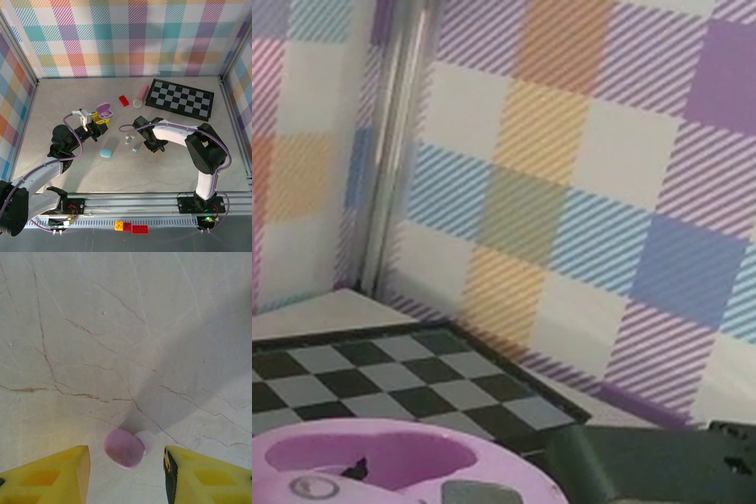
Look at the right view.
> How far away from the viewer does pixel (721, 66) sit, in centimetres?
It's about 77.5 cm away.
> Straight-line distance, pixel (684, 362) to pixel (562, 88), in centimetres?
28.7 cm or so.
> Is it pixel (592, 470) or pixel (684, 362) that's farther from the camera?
Pixel (684, 362).
